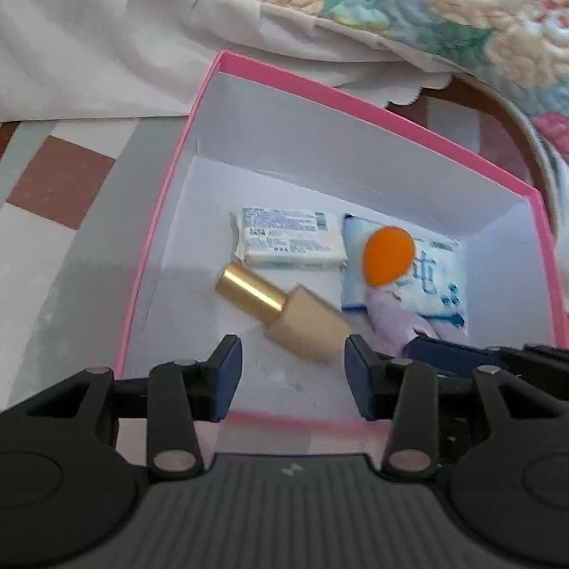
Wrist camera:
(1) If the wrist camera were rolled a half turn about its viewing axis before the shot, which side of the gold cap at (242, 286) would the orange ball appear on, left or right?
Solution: Left
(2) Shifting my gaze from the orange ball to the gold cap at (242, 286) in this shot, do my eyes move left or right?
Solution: Left
